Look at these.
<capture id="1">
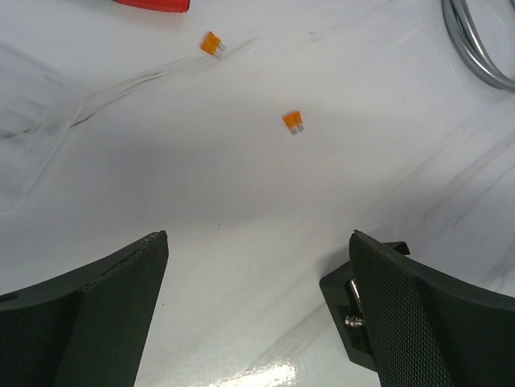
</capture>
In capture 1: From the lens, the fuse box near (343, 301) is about 27.0 cm away.
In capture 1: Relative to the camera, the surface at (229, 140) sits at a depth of 27.4 cm.
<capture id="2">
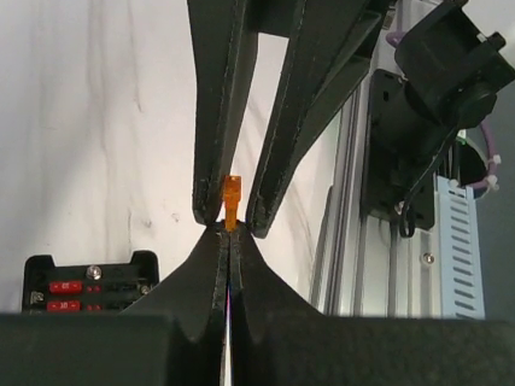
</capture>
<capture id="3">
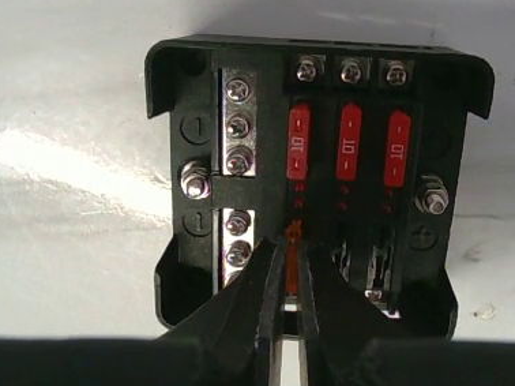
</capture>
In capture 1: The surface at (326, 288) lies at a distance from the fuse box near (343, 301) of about 1.7 cm.
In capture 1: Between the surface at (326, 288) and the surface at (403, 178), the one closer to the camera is the surface at (326, 288).
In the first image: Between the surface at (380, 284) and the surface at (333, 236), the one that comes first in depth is the surface at (380, 284).
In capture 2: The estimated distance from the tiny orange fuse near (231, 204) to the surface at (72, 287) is 20.1 cm.
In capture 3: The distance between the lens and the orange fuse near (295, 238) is 14.5 cm.
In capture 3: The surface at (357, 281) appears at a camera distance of 15.5 cm.
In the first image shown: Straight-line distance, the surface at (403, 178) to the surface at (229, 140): 21.2 cm.
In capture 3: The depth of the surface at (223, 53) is 14.2 cm.
